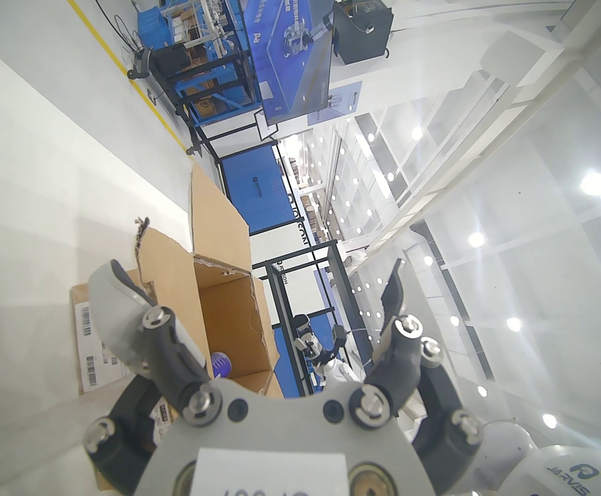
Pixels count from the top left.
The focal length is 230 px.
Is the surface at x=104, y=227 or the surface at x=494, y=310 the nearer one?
The surface at x=104, y=227
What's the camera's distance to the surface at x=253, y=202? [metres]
Approximately 3.51 m
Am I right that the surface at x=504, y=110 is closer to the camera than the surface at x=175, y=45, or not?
No
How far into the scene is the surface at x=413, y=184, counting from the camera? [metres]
Approximately 4.61 m
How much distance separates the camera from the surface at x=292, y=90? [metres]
Approximately 2.38 m
